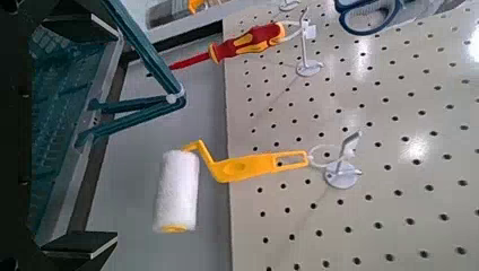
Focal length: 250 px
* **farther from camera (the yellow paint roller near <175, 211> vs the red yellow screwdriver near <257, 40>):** The red yellow screwdriver
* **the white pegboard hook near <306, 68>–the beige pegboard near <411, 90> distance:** 5.5 inches
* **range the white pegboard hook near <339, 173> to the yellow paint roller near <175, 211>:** 7.1 inches
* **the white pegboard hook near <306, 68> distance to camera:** 14.5 inches
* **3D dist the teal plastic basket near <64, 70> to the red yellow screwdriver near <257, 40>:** 10.6 inches
